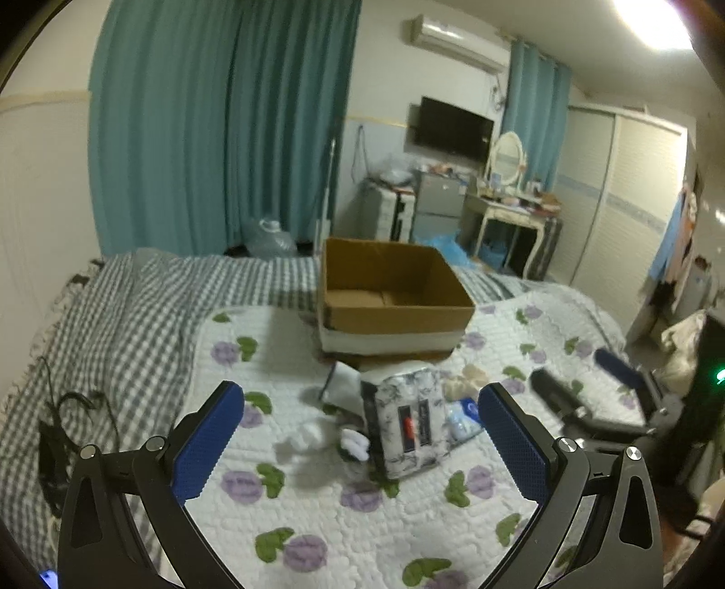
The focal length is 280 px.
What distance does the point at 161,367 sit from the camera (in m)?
0.309

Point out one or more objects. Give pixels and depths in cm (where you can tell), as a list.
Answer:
- blue tissue packet (462, 419): 31.1 cm
- crumpled cream cloth (467, 381): 36.7 cm
- grey checked blanket (113, 317)
- floral-print tissue pack (410, 426): 26.3 cm
- black cable (59, 431)

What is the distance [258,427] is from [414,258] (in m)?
0.400

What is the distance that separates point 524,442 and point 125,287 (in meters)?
0.675

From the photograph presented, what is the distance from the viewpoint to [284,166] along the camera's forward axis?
195.6 centimetres

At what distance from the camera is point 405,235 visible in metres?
1.976

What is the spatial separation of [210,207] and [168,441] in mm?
1942

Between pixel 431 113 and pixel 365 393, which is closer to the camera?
pixel 365 393

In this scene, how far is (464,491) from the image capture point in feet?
0.822

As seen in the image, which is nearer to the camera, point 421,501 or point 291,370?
point 421,501

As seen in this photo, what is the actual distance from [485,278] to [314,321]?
1.549 ft

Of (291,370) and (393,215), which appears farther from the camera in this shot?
(393,215)

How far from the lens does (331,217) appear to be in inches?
87.49

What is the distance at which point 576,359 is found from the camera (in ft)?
1.424

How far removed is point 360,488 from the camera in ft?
0.854

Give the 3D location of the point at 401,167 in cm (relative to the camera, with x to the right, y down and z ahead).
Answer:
(29.7, -99.0, 183.2)

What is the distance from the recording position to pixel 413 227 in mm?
1966

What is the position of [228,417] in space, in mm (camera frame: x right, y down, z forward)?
(-50, 43, 92)
